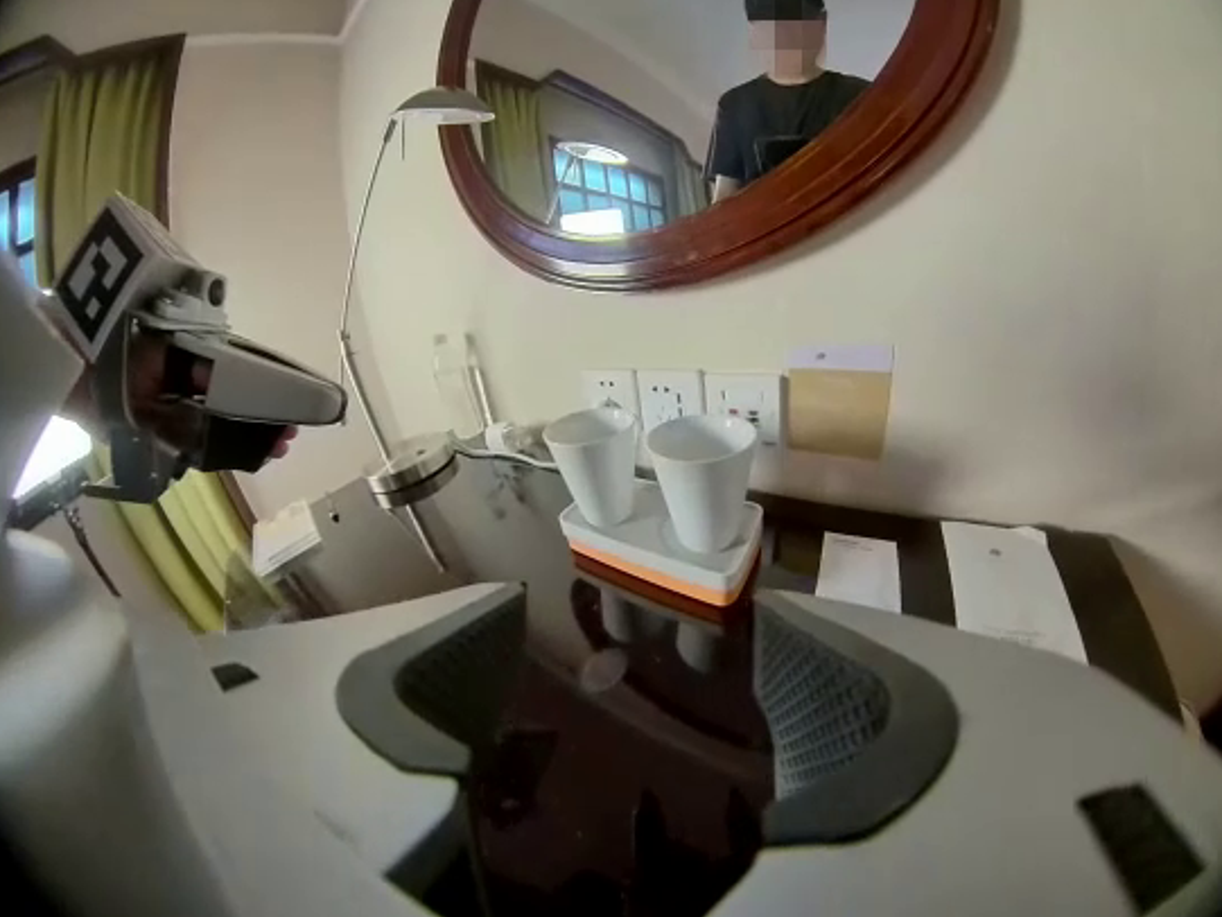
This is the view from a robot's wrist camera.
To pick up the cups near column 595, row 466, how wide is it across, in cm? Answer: 6.6 centimeters or so.
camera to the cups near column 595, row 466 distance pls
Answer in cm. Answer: About 27.5 centimeters.
